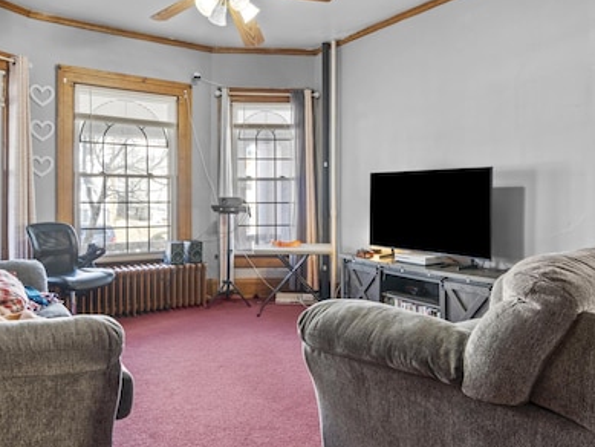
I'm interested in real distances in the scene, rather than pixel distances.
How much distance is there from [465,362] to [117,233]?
4312 mm

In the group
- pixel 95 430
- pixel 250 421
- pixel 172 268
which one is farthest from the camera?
pixel 172 268

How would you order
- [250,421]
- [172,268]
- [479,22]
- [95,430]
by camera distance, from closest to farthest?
[95,430]
[250,421]
[479,22]
[172,268]

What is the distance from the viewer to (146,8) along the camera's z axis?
4329 mm

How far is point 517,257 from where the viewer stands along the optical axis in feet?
12.4

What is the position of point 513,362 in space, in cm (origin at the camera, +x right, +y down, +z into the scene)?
(52, 33, 130)

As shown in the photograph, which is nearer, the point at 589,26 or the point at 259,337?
the point at 589,26

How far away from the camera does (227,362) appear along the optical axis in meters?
3.51

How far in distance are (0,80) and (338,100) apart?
3.17 metres

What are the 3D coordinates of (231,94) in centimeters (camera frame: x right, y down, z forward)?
(-72, -140, 549)

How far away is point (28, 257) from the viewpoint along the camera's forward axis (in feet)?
13.8

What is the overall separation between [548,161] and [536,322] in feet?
8.81

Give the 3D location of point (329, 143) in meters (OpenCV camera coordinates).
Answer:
(0.33, -0.85, 5.41)

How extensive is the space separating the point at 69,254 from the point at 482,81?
3.55m

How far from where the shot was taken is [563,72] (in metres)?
3.50

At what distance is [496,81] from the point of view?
3923 mm

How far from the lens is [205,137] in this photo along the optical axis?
5474mm

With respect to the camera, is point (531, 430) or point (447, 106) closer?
point (531, 430)

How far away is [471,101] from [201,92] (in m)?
2.78

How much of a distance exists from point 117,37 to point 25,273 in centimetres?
262

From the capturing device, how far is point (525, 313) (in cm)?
129

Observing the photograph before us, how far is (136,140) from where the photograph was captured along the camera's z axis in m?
5.18

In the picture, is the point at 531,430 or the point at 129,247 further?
the point at 129,247
